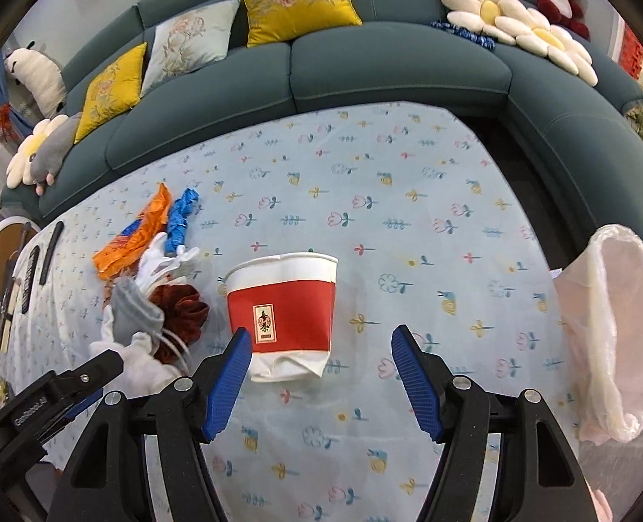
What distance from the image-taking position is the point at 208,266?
9.53 inches

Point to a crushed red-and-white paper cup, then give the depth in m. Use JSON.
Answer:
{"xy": [284, 316], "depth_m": 0.172}

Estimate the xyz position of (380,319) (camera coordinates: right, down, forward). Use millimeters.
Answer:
(45, 45, 194)

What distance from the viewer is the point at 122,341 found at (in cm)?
18.0

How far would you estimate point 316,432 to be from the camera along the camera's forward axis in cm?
16.1

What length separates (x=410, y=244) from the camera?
0.22m

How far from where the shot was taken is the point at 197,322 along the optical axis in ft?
0.66

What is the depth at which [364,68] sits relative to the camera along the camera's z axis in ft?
1.80

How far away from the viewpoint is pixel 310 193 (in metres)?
0.26

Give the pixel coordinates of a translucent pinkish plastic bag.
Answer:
[606, 329]

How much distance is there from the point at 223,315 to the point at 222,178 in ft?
0.57

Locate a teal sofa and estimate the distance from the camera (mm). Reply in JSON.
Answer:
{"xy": [396, 68], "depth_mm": 543}

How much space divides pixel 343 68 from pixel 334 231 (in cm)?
58.2

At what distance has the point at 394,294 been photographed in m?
0.20

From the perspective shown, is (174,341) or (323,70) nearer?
(174,341)

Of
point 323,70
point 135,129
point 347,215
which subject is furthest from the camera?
point 135,129

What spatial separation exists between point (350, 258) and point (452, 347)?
0.366ft

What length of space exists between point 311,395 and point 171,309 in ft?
0.45

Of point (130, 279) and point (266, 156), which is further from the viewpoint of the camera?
point (266, 156)

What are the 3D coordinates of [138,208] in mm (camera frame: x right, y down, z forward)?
(-270, -79, 312)

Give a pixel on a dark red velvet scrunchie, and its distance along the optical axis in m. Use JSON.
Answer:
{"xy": [181, 316], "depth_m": 0.196}
